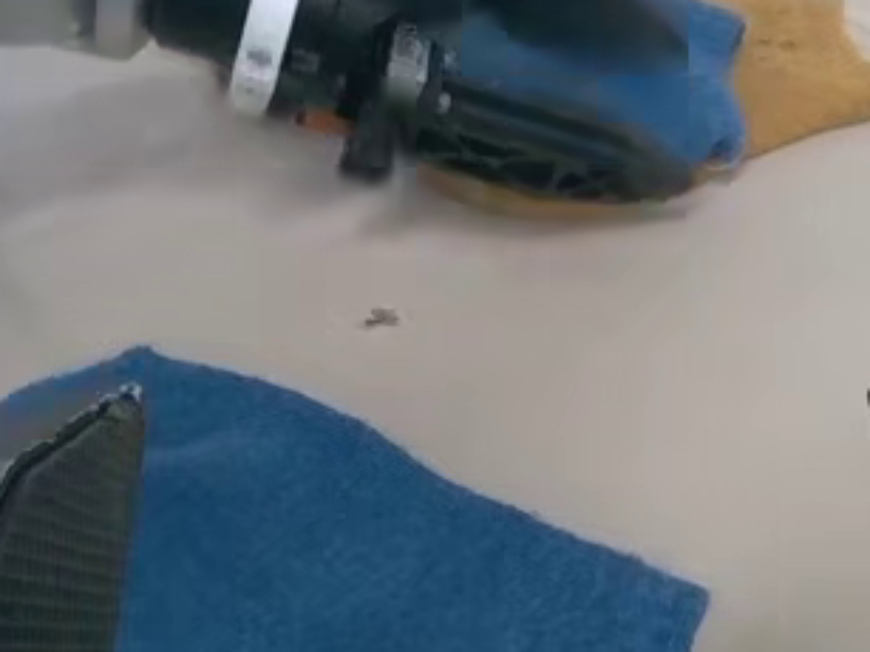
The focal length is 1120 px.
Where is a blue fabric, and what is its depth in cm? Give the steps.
Position in the image: (590, 55)
Edge pixels: (501, 6), (736, 98)
Size in pixels = √((736 − 501)² + (98 − 6)²) = 252 px
Actual size ≈ 6.9 cm
Depth = focal length × actual size / size in pixels = 1120 × 6.9 / 252 = 30.7 cm
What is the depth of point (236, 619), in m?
0.191
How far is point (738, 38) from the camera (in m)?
0.331
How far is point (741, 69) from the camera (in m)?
0.335
